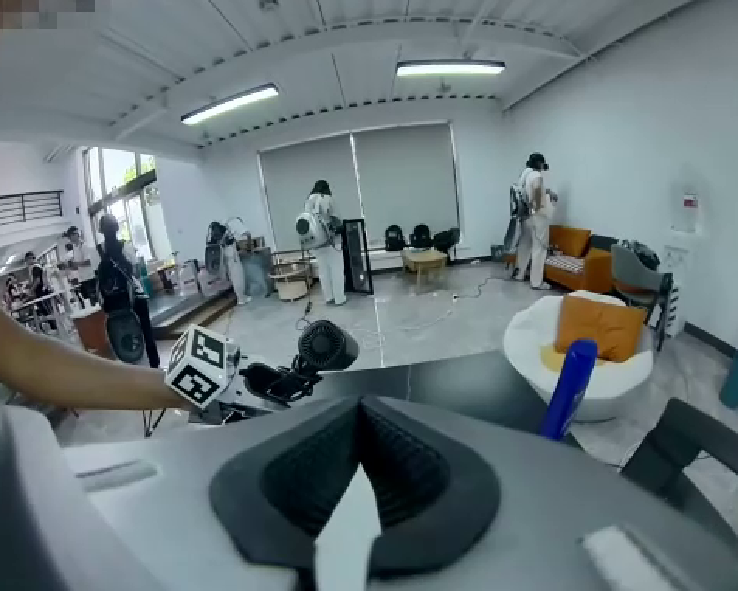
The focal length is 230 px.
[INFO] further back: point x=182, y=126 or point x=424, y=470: point x=182, y=126
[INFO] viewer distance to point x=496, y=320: 2.21 m
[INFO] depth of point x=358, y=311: 2.85 m
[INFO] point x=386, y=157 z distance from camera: 3.74 m
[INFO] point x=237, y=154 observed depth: 3.54 m
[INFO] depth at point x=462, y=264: 4.21 m
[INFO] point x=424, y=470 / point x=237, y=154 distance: 5.01 m
